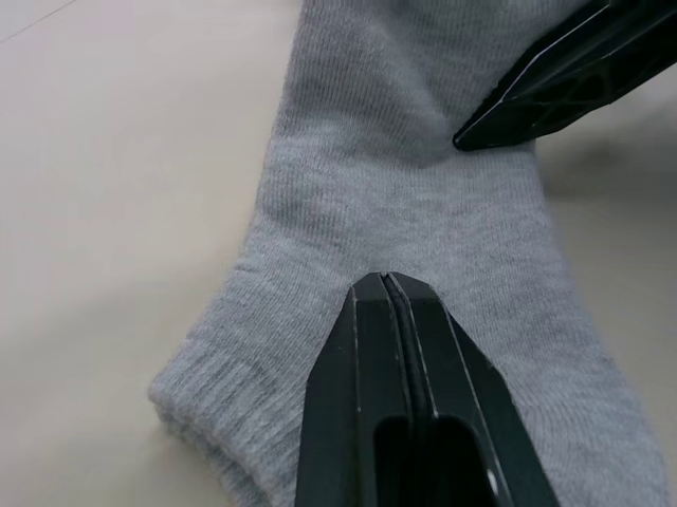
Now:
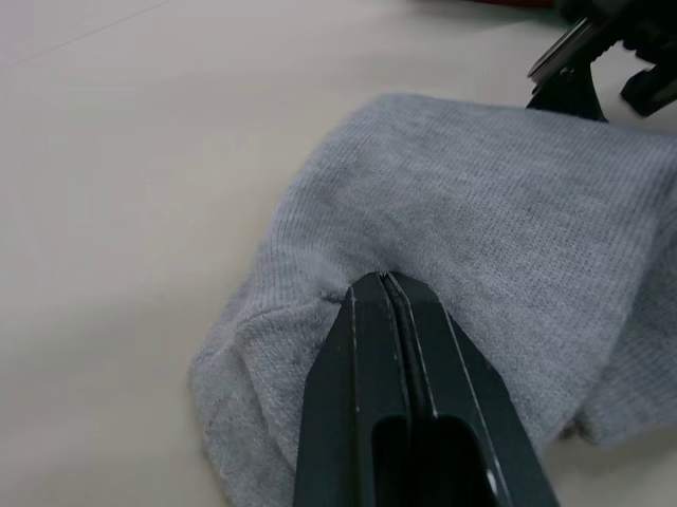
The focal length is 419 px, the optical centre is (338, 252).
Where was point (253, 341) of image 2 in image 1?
moved
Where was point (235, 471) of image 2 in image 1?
moved
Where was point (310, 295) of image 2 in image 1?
moved
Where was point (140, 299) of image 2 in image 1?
out of view
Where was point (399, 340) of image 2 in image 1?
on the gripper
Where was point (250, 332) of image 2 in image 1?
moved
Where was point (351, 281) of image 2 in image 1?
moved
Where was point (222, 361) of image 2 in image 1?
moved
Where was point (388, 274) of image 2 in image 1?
on the gripper
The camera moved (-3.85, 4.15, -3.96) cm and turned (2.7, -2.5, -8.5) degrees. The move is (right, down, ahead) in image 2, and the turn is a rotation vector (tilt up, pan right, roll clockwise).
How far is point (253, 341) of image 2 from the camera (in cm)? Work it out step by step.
Same point in image 1: it moved, so can't triangulate
Depth: about 8.0 cm
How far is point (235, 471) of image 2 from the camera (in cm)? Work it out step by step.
Same point in image 1: it moved, so can't triangulate
Depth: about 7.4 cm
